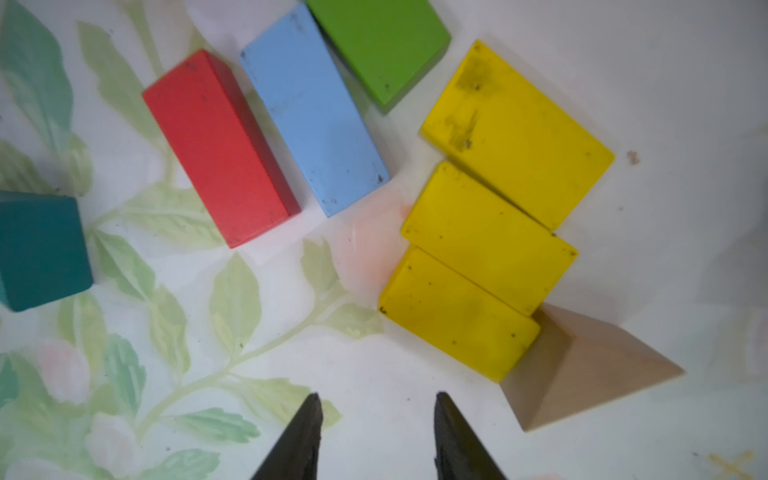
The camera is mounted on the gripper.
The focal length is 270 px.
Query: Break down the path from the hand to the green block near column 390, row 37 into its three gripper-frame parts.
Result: Move the gripper 0.4 cm right, 10.7 cm up and 4.7 cm forward.
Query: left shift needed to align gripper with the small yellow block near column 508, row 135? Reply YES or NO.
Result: NO
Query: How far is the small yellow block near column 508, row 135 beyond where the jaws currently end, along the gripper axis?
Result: I'd say 3.8 cm.
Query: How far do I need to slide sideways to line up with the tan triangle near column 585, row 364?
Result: Roughly 7.4 cm right.
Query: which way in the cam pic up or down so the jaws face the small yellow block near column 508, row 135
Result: Up from the camera's view.
